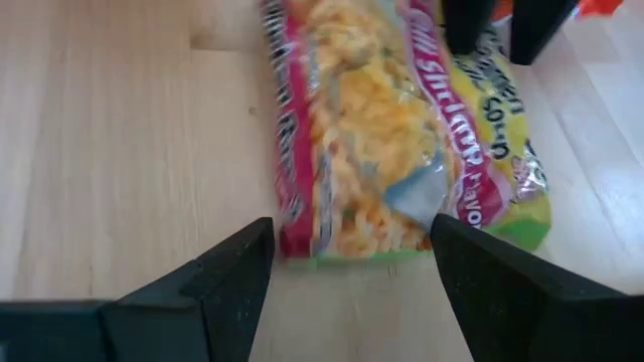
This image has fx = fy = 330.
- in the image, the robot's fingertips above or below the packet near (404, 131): below
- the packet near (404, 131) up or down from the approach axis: up
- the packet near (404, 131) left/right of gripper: right
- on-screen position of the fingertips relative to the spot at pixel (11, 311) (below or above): above
